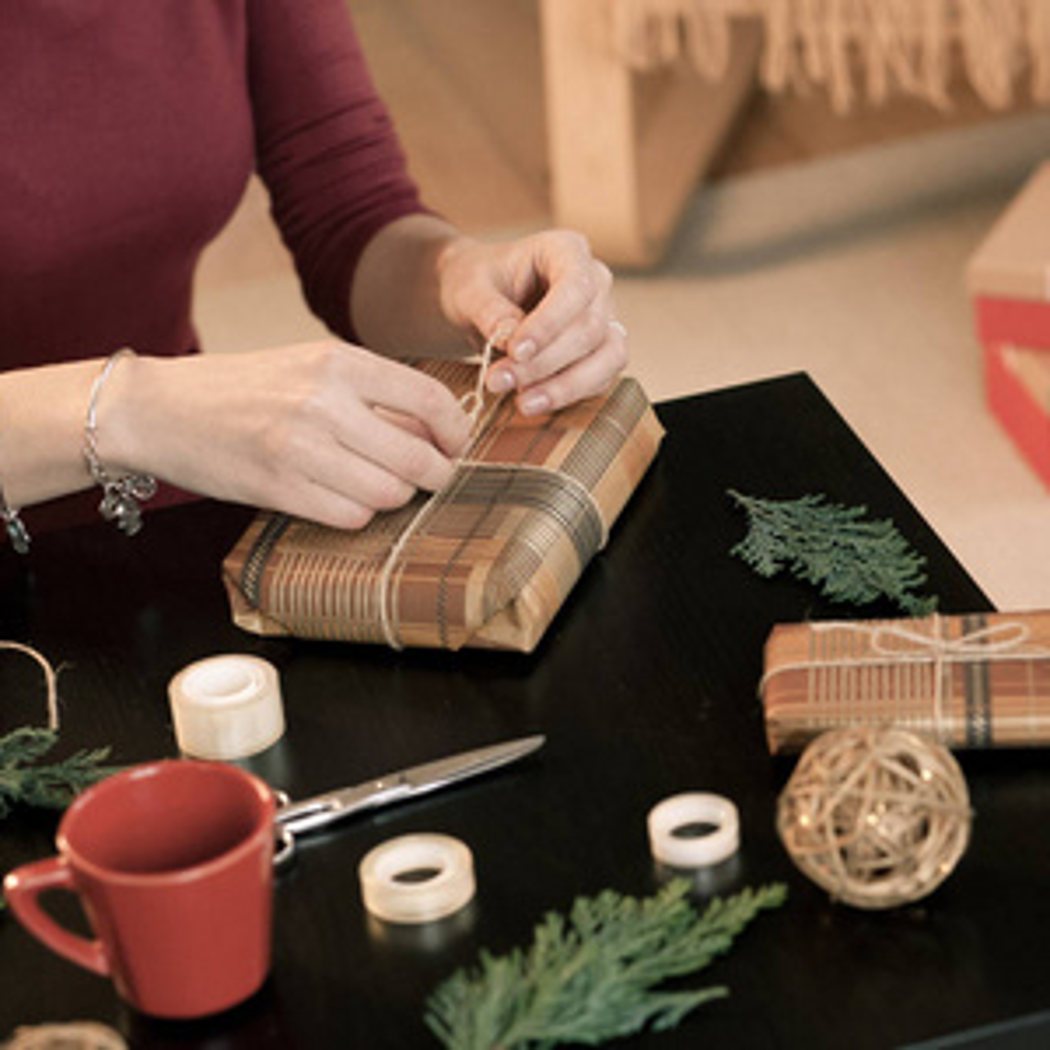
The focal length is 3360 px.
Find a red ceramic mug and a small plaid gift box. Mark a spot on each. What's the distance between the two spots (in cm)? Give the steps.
Red ceramic mug: at (162, 887), depth: about 125.8 cm
Small plaid gift box: at (936, 680), depth: about 141.1 cm
Difference in the image plane: about 30.9 cm
Depth difference = 141.1 - 125.8 = 15.3 cm
Distance = sqrt(difference in the image plane^2 + depth difference^2) = sqrt(30.9^2 + 15.3^2) = 34.5 cm
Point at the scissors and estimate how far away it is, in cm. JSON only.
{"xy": [386, 792], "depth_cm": 140.4}
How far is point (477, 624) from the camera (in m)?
1.49
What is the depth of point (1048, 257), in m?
2.60
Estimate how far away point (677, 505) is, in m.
1.63
